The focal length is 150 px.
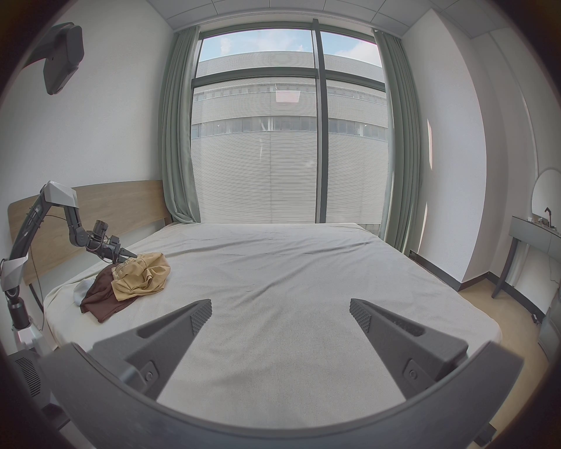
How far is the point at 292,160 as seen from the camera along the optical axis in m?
1.482

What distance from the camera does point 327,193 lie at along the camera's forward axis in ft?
4.727

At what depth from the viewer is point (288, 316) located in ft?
1.361

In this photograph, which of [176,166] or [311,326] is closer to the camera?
[311,326]

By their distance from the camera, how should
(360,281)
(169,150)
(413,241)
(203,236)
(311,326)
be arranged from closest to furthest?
(311,326), (360,281), (203,236), (169,150), (413,241)

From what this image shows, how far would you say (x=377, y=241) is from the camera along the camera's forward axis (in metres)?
1.011

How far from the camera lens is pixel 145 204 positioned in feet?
3.509

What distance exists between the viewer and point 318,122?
132.2cm

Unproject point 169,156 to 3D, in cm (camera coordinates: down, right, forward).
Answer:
(-67.2, -109.7, 120.3)

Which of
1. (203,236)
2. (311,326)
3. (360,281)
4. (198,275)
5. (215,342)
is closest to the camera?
(215,342)

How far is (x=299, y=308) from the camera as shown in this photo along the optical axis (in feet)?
1.463

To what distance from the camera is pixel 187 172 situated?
1323mm

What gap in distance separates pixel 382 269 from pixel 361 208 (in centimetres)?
99.6

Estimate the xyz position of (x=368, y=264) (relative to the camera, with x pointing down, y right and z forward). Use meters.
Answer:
(0.201, 0.450, 0.698)

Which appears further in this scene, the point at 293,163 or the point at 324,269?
the point at 293,163

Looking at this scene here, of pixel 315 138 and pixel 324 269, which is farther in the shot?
pixel 315 138

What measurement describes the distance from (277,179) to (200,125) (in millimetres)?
1055

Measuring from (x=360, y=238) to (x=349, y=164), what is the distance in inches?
31.17

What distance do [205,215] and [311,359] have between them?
165.6 centimetres

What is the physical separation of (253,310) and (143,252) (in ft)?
2.800

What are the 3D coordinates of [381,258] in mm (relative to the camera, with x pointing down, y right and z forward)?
(189, 562, 738)

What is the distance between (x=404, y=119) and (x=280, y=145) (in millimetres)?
1385

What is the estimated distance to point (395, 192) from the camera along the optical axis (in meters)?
1.305
